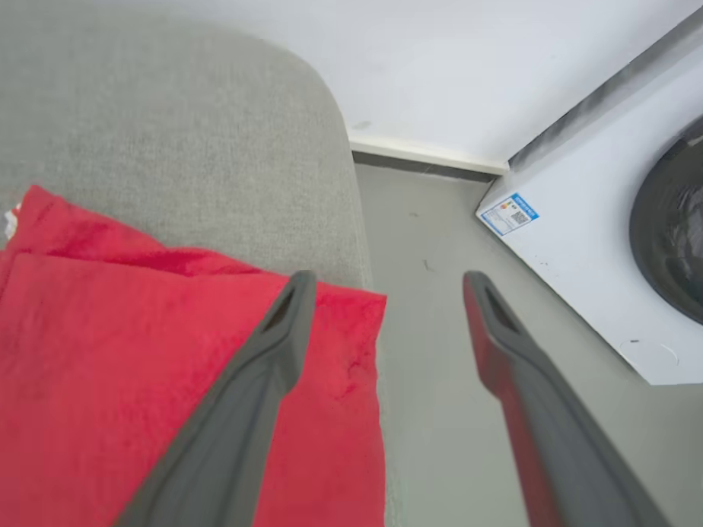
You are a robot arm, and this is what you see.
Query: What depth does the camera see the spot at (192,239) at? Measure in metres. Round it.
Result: 0.22
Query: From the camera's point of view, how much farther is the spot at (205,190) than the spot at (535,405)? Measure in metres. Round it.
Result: 0.16
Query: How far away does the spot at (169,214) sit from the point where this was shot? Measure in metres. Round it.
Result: 0.21
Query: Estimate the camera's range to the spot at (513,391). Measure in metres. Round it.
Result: 0.07
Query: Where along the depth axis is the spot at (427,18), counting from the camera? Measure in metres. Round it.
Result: 0.47
